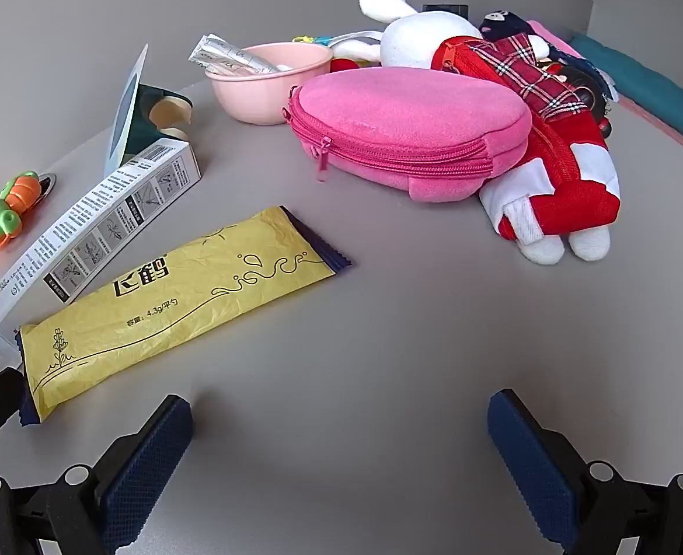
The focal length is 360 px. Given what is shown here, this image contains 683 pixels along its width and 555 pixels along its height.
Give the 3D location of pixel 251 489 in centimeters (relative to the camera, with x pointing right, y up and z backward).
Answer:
(-2.9, -6.7, -9.7)

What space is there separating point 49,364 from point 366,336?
0.419 ft

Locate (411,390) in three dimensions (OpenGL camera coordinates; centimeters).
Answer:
(2.4, -3.9, -11.9)

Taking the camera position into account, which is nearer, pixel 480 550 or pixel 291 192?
pixel 480 550

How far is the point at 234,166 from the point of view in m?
0.20

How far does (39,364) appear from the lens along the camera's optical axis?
10.2cm

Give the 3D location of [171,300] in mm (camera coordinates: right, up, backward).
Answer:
(-64, -8, -125)

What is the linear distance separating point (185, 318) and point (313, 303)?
0.05m

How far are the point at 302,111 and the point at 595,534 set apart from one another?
19.3 cm

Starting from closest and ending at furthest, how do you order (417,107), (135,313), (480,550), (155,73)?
(480,550)
(135,313)
(417,107)
(155,73)

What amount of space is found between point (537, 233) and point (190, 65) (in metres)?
0.35

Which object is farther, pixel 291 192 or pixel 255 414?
pixel 291 192

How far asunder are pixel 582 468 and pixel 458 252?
4.48 inches

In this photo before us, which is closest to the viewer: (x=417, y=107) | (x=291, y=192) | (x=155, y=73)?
(x=417, y=107)

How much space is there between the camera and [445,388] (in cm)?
11.9

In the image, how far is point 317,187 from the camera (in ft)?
0.62

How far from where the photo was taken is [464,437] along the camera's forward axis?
10.8cm

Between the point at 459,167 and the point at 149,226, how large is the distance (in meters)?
0.16

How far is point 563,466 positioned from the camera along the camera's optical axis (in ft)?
0.20

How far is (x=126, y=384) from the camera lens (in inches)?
4.65

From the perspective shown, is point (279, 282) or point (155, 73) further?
point (155, 73)

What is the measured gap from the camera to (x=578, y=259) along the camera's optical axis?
158mm

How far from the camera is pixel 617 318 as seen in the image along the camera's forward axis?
0.444 ft
